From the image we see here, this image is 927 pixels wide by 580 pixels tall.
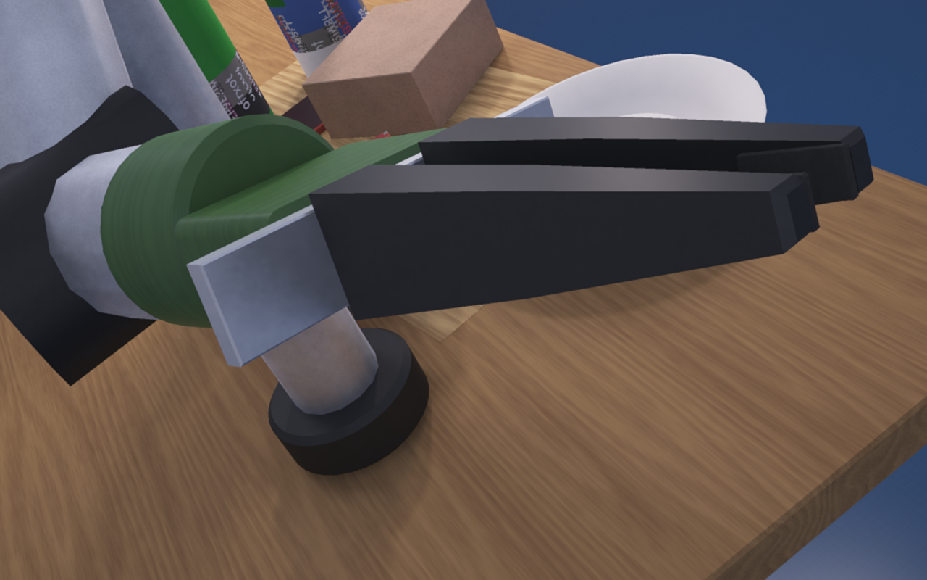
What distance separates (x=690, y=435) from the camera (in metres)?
0.526

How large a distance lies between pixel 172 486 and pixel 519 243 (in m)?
0.537

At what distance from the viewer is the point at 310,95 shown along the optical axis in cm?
92.4

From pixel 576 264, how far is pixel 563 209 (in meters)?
0.010

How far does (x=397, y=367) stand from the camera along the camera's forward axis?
0.604 meters

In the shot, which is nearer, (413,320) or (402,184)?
(402,184)

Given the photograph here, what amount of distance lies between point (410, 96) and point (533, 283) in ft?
2.320

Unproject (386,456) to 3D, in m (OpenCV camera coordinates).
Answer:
(-0.045, 0.098, 0.603)

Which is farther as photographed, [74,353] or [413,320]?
[413,320]

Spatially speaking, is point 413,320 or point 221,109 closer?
point 221,109

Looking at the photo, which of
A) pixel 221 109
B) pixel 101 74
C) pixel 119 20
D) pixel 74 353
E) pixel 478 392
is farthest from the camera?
pixel 478 392

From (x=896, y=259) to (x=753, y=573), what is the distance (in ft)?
0.658

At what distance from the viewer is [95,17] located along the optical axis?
374 mm

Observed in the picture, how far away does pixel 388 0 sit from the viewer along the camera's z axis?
1173 mm

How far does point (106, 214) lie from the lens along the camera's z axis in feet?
0.937

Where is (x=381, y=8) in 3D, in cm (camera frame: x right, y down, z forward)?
(-7.9, -27.1, 98.5)

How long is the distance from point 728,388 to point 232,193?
1.145 ft

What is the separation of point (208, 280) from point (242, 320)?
11 mm

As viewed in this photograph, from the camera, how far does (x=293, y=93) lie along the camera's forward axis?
3.523 feet

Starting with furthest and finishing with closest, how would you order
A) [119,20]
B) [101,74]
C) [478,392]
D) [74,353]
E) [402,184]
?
1. [478,392]
2. [119,20]
3. [101,74]
4. [74,353]
5. [402,184]

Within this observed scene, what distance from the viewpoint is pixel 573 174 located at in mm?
176

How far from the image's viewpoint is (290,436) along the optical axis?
59.7 cm

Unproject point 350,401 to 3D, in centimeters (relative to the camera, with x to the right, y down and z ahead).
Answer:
(-6.6, 6.5, 59.6)
